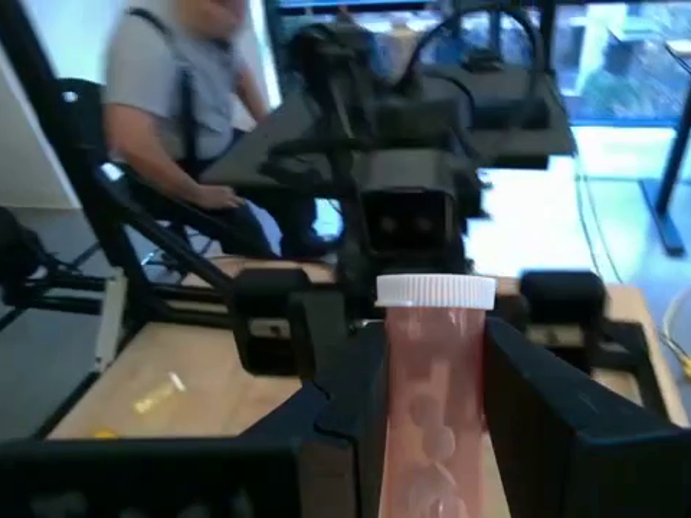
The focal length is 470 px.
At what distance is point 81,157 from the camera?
0.619 metres

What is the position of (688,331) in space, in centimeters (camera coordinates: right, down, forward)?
(135.5, 28.8, 170.5)

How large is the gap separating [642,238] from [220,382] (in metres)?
2.296

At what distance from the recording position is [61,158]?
2.048 ft

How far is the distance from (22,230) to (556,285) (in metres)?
0.885

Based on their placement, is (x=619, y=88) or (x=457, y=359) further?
(x=619, y=88)

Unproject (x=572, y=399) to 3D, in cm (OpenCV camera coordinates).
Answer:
(3.3, 2.1, 6.5)

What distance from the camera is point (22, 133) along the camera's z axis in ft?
9.170

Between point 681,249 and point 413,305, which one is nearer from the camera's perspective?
point 413,305

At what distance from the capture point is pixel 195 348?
2.368 feet

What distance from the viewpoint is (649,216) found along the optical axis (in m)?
2.353

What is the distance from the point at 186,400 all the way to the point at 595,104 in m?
3.602

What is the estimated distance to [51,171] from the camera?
293.1 cm

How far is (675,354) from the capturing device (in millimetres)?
1629

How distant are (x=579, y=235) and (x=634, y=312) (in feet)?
5.996

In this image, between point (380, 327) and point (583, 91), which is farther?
point (583, 91)

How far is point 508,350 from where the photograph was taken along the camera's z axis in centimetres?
8.4
